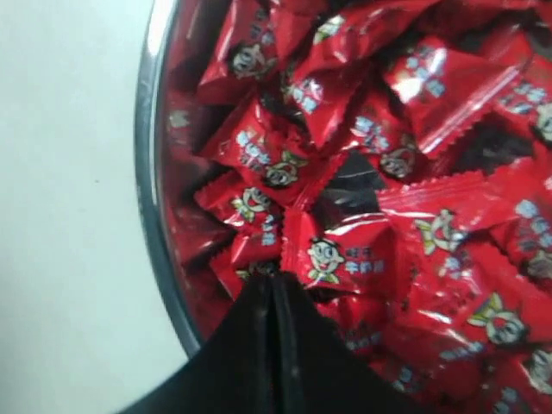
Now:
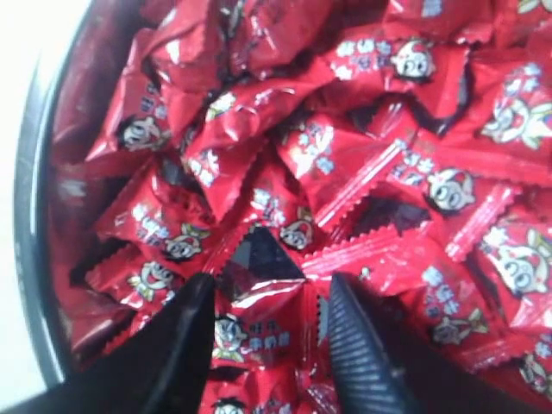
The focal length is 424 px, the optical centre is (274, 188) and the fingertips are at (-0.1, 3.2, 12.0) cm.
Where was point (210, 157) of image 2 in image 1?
[312, 85]
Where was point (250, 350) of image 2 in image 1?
[346, 273]
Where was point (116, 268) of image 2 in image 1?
[220, 191]
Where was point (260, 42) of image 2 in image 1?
out of view
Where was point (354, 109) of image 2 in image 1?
[468, 30]
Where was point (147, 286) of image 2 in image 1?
[248, 209]
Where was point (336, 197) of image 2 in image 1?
[444, 123]
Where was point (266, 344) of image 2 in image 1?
[362, 269]
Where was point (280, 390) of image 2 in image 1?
[372, 317]
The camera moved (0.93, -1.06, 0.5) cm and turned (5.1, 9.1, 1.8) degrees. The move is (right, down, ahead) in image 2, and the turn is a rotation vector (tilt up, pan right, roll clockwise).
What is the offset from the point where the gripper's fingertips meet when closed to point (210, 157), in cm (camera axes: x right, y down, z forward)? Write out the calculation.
In image 1: (312, 85)
Lens distortion: small
Corrected for the turn = (312, 85) rotated by (-5.1, -9.1, -1.8) degrees = (242, 124)
Disparity in y = 124 − 157 = -33 px
Pixels from centre = 124 − 188 = -64 px
Depth = (focal length × move down − pixels from centre × move ahead) ÷ disparity = (424 × (-1.06) − (-64) × 0.5) ÷ (-33) = (-449.44 − (-32)) ÷ (-33) = -417.44 ÷ (-33) = 12.6 cm
Right of the camera = (x − centre x) × depth ÷ focal length = (210 − 274) × 12.6 ÷ 424 = -1.9 cm
Down from the camera = (y − centre y) × depth ÷ focal length = (157 − 188) × 12.6 ÷ 424 = -0.9 cm
From the fingertips = (right, down, depth) − fingertips = (-1.9, -0.9, 12.6) − (-0.1, 3.2, 12.0) = (-1.8, -4.1, 0.6) cm
Is that point where the fingertips would close? no
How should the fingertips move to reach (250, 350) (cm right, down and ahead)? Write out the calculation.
In image 1: (346, 273)
Lens distortion: small
Corrected for the turn = (346, 273) rotated by (-5.1, -9.1, -1.8) degrees = (282, 310)
Disparity in y = 310 − 350 = -40 px
Pixels from centre = 310 − 188 = 122 px
Depth = (focal length × move down − pixels from centre × move ahead) ÷ disparity = (424 × (-1.06) − 122 × 0.5) ÷ (-40) = (-449.44 − 61) ÷ (-40) = -510.44 ÷ (-40) = 12.8 cm
Right of the camera = (x − centre x) × depth ÷ focal length = (250 − 274) × 12.8 ÷ 424 = -0.7 cm
Down from the camera = (y − centre y) × depth ÷ focal length = (350 − 188) × 12.8 ÷ 424 = 4.9 cm
From the fingertips = (right, down, depth) − fingertips = (-0.7, 4.9, 12.8) − (-0.1, 3.2, 12.0) = (-0.6, 1.7, 0.8) cm
Is that point where the fingertips would close? no
